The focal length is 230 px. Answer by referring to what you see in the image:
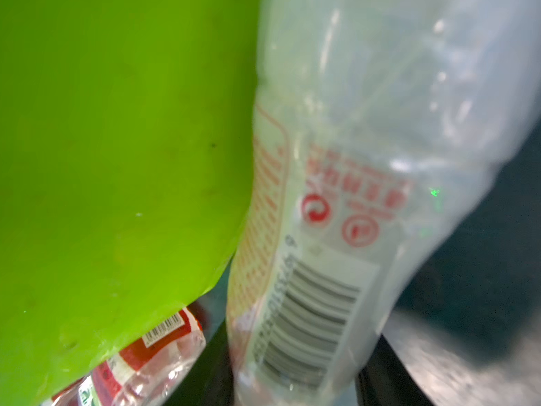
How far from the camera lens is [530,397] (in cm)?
7.1

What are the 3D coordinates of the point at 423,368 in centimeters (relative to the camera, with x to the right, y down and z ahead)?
(6.1, 6.1, 9.1)

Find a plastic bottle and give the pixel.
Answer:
(334,211)

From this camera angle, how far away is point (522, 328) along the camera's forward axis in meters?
0.069

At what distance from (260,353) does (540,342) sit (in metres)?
0.086

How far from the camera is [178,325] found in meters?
0.180

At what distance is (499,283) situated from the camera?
0.232 feet

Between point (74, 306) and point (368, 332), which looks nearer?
point (368, 332)

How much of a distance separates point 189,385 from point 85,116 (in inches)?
2.52

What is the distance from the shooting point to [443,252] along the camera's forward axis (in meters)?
0.079

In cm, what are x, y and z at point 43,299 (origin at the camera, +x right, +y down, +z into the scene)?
(-6.3, 2.5, 7.3)

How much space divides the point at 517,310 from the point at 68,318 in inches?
5.72

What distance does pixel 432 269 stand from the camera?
82 mm

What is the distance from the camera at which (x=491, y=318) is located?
0.074 m

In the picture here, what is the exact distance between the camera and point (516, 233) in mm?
66

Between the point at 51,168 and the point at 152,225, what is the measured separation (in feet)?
0.108

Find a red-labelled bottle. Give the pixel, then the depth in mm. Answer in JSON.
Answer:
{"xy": [152, 354], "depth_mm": 163}

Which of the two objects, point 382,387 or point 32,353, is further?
point 32,353
